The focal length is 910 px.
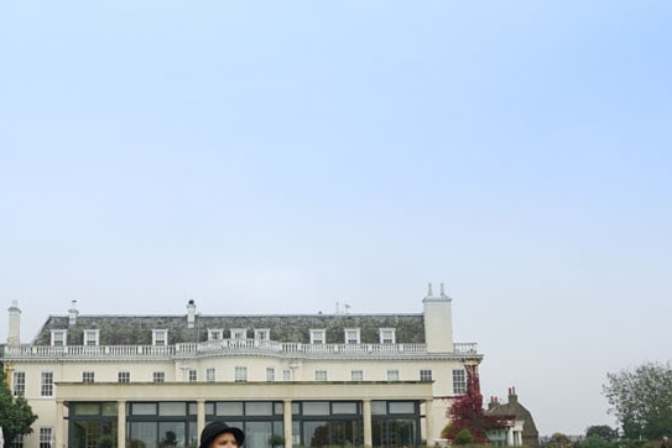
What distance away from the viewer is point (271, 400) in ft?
189

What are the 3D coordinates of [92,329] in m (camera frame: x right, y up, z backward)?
(-20.19, -8.77, -73.19)

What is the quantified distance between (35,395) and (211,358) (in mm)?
14735

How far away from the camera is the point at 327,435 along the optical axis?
5792cm

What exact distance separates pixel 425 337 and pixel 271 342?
13.3m

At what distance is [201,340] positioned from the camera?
73.8 meters

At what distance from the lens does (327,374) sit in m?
72.8

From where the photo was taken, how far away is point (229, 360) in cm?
6639

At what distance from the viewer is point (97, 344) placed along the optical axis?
2847 inches

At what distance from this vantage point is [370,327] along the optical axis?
77132mm

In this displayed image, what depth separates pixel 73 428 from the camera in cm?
5626

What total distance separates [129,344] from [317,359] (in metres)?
15.4

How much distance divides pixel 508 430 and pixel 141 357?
29042 mm

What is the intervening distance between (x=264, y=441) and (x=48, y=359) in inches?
857

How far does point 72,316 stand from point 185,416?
2151 cm

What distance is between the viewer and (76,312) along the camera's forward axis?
75404mm

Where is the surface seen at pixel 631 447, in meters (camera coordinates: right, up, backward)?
(16.96, -13.12, -55.06)

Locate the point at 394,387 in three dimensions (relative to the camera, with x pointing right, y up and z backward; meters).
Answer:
(3.66, -10.68, -59.36)
